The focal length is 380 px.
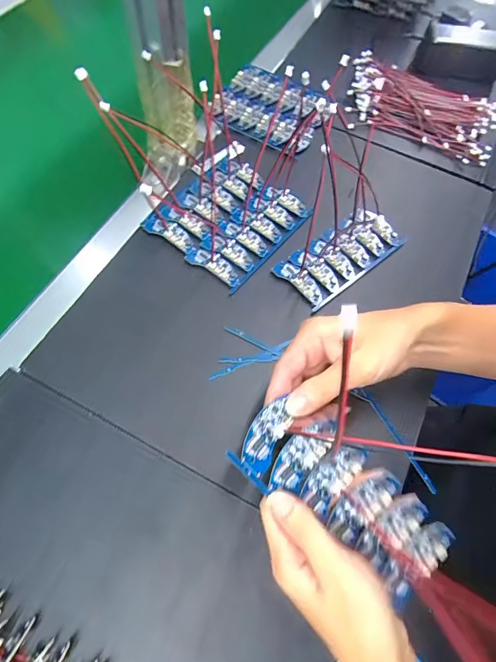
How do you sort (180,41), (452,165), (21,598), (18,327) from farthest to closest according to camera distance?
(452,165), (18,327), (180,41), (21,598)

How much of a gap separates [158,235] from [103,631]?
36.9 cm

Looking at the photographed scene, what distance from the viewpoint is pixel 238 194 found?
0.47 meters

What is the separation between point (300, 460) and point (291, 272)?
0.23 metres

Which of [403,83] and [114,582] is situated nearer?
[114,582]

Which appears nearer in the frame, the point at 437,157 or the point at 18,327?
the point at 18,327

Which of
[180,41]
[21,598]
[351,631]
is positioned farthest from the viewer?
[180,41]

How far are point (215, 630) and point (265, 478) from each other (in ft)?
0.45

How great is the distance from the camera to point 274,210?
451 millimetres

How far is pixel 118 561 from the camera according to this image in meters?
0.30

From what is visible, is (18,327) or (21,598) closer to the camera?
(21,598)

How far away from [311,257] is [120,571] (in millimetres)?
352

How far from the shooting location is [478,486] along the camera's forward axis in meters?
0.31

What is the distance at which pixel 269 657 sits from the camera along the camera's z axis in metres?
0.28

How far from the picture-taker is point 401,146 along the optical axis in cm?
52.9

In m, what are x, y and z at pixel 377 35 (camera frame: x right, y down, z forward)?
(0.226, -0.514, 0.655)

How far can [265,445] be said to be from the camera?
0.858 feet

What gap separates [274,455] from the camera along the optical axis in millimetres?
260

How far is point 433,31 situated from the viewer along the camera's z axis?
0.58m

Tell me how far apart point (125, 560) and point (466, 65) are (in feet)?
2.51

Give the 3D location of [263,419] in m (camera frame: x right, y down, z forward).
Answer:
(0.011, 0.062, 0.264)

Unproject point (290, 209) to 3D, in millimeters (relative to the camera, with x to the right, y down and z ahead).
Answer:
(52, -150, 462)

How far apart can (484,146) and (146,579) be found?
647 mm
